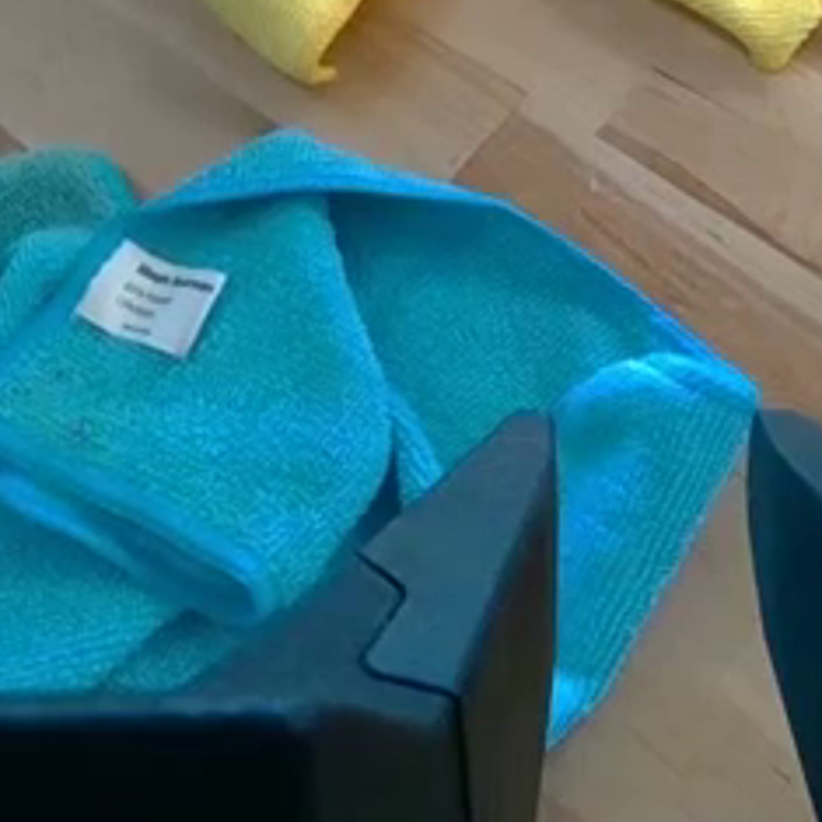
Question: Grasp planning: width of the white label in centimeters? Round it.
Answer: 2 centimeters

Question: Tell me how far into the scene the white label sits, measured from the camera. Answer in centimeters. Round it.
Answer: 25 centimeters

